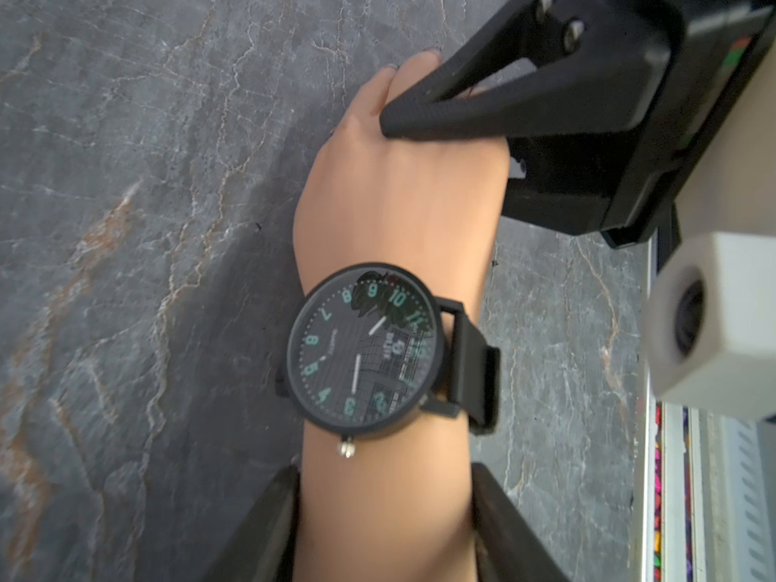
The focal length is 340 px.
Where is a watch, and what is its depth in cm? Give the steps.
Position in the image: (361, 347)
Edges: (286, 355), (489, 345)
Span in the image = sqrt((489 - 286)^2 + (355 - 345)^2) = 203 px
Actual span: about 5.8 cm
Distance from the camera = focal length * actual span / span in the image = 340 * 5.8 / 203 = 9.7 cm
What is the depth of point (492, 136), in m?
0.11
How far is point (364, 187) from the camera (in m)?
0.12
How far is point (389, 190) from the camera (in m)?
0.12
